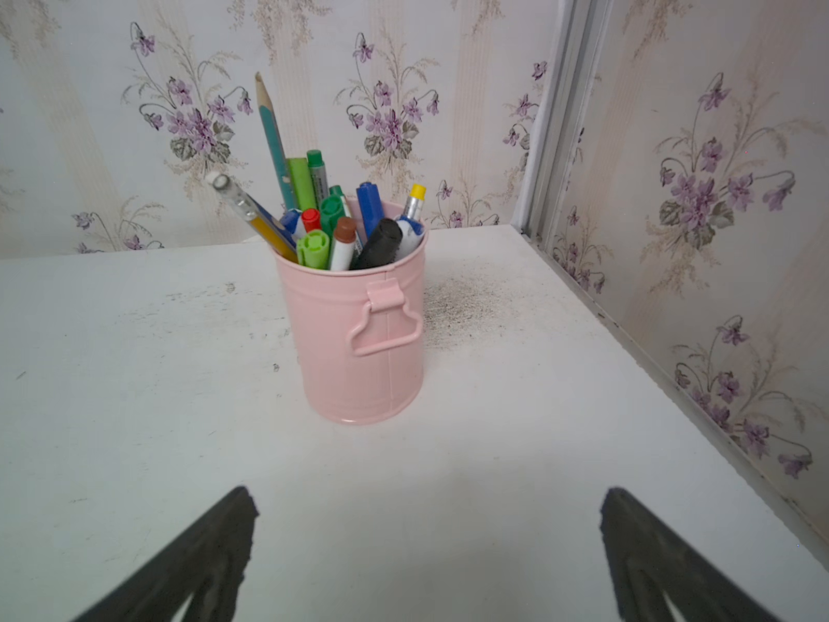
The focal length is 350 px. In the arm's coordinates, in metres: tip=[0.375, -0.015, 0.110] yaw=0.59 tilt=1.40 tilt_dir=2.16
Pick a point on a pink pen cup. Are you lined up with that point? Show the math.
Pink pen cup: at (360, 333)
Where the gripper would land if lowered vertically: below the image
Gap right in the image: about -0.034 m
Gap up in the image: about 0.109 m
Image right, in the arm's axes = (cos(yaw), sin(yaw)) = (cos(0.59), sin(0.59)) = (0.831, 0.556)
Image up, in the arm's axes = (-sin(yaw), cos(yaw)) = (-0.556, 0.831)
Move = gap right * image right + gap up * image up = -0.034 * (0.831, 0.556) + 0.109 * (-0.556, 0.831) = (-0.089, 0.072) m
Target = tip + move = (0.375, -0.015) + (-0.089, 0.072) = (0.286, 0.057) m
Distance to move = sqrt((-0.089)^2 + 0.072^2) = 0.114 m
Lined up (within 0.02 m)? 0.114 >= 0.02, so no
